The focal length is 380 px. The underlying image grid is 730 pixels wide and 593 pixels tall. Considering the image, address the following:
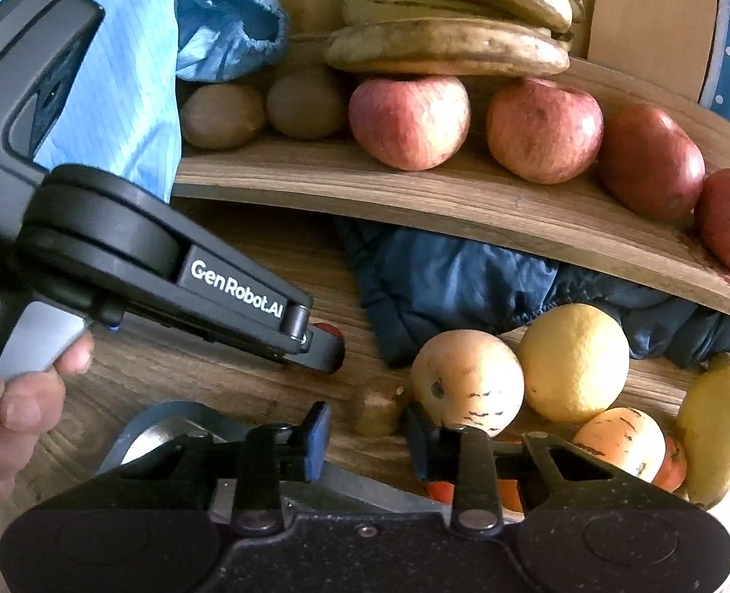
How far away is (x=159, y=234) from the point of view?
2.94 inches

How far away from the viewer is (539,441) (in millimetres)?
83

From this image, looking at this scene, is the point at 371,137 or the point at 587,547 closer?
the point at 587,547

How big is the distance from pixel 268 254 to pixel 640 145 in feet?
0.812

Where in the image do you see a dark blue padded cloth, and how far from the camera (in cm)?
(454,276), 18.4 cm

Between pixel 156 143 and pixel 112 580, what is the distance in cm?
22.8

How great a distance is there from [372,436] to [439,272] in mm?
86

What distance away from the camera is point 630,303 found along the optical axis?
0.171 metres

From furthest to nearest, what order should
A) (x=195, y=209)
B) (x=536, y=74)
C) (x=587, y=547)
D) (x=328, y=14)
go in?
(x=195, y=209) → (x=328, y=14) → (x=536, y=74) → (x=587, y=547)

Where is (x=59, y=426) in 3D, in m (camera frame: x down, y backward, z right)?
(0.080, -0.171, -0.197)

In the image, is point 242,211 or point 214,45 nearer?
point 214,45

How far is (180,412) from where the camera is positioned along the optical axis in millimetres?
164

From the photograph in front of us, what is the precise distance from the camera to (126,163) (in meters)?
0.180

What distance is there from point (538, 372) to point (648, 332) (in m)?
0.100

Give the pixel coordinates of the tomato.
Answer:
(328,328)

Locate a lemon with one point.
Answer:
[573,361]

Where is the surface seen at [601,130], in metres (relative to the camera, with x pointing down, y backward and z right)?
(-0.090, -0.156, 0.123)

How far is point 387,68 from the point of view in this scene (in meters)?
0.161

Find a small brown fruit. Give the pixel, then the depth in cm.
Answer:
(376, 409), 16.1 cm

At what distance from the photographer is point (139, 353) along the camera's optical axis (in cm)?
20.9

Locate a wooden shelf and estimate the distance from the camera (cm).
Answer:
(313, 180), 20.2 cm

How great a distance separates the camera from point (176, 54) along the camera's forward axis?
0.183 metres
